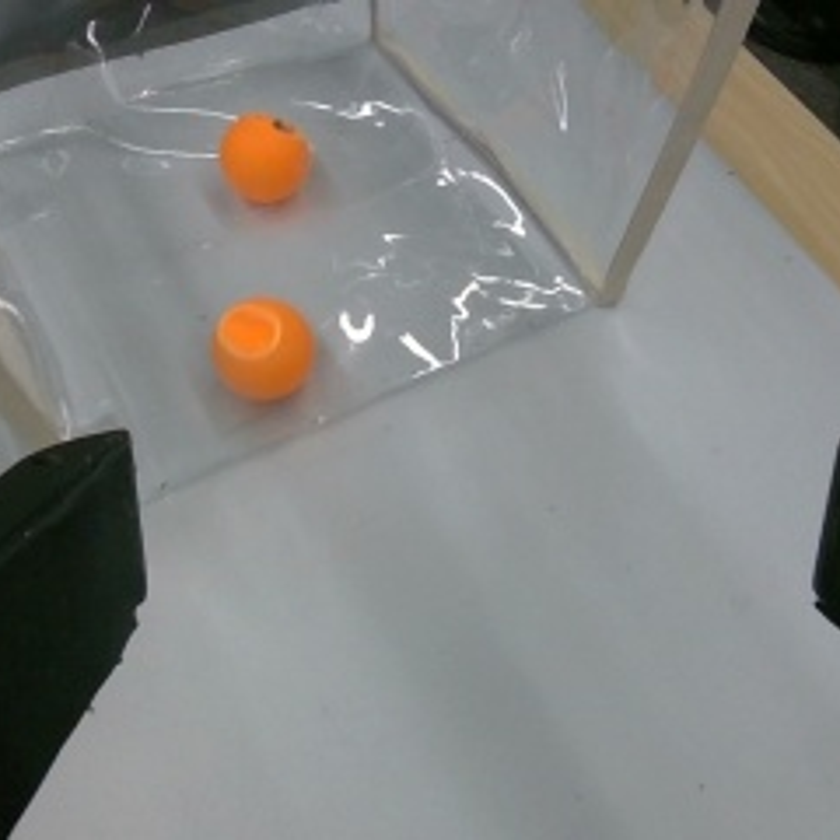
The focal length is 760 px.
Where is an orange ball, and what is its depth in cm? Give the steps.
Location: (264, 148)
Endpoints: (244, 198), (282, 123)
Size in pixels = √((282 - 244)² + (198 - 123)²) = 84 px
Real size ≈ 3.8 cm
Depth = focal length × real size / size in pixels = 760 × 3.8 / 84 = 34.4 cm
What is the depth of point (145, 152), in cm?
36.9
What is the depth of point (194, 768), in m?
0.253
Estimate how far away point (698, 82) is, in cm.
24.8
